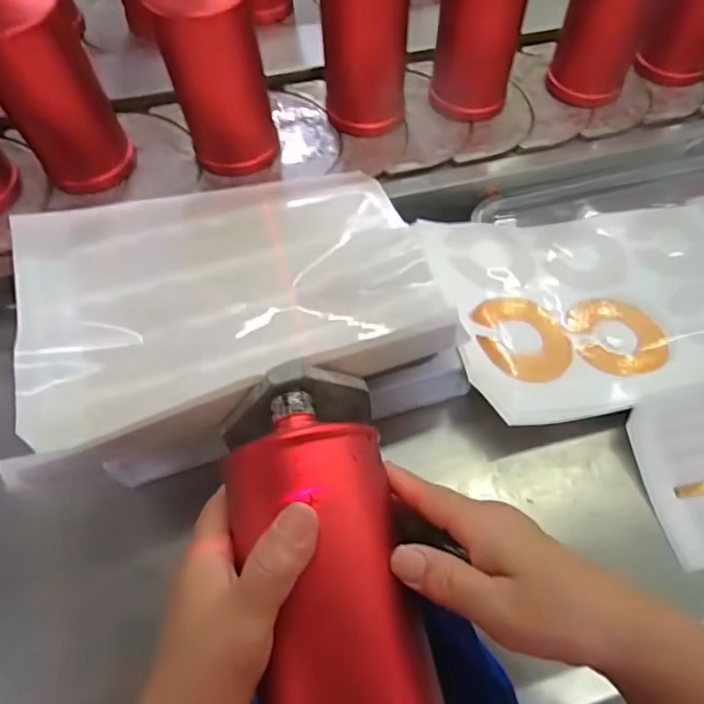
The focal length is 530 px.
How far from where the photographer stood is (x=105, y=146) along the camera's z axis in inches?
21.46

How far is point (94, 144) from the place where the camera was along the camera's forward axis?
0.537 metres

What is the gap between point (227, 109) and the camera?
0.516m

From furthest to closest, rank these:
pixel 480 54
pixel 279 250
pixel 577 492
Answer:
pixel 480 54
pixel 279 250
pixel 577 492

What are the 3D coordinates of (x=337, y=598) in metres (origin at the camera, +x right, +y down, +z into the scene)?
(-0.006, 0.119, 0.254)

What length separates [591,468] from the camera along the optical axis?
0.405 metres

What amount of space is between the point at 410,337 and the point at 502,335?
0.388 feet

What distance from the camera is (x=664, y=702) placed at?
232 mm

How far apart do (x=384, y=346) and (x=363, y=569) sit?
0.465 feet

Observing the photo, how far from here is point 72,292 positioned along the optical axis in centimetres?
44.7

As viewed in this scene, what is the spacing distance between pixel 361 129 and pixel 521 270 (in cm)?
25.3

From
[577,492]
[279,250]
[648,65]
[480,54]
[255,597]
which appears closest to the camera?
[255,597]

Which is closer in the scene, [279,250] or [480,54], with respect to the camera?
[279,250]

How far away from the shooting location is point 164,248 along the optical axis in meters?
0.485

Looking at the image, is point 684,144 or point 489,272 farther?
point 684,144

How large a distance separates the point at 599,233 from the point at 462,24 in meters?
0.252

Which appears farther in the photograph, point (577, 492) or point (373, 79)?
point (373, 79)

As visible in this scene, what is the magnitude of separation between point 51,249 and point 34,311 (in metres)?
0.066

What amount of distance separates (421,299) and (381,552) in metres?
0.219

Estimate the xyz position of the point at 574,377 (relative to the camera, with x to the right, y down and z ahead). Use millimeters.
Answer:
(182, 21, 419)

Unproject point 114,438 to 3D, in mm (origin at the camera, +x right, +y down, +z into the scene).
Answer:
(-139, 52, 326)

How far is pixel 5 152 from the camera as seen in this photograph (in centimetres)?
57.0

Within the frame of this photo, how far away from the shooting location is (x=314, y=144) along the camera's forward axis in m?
0.594
